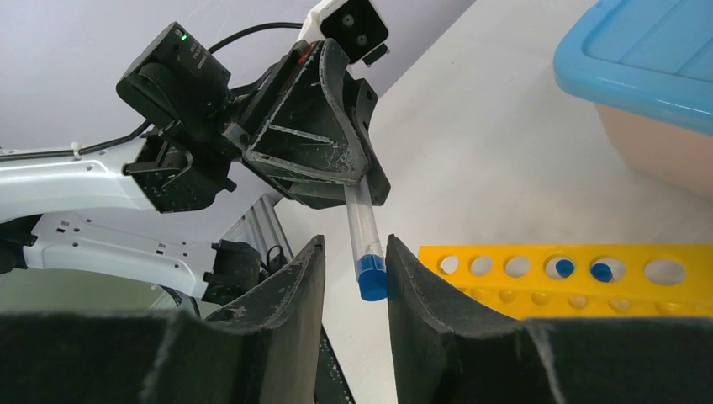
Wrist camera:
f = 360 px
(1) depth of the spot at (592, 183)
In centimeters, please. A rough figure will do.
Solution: Looks like 39 centimeters.
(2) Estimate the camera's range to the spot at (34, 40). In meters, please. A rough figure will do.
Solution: 0.54 meters.
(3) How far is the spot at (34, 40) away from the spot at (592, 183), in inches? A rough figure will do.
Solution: It's about 31 inches.
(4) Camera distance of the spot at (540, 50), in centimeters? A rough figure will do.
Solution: The spot at (540, 50) sits about 54 centimeters away.
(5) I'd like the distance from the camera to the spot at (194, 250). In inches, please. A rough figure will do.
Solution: It's roughly 19 inches from the lens.
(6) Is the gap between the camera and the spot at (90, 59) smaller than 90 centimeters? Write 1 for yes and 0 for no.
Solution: 1
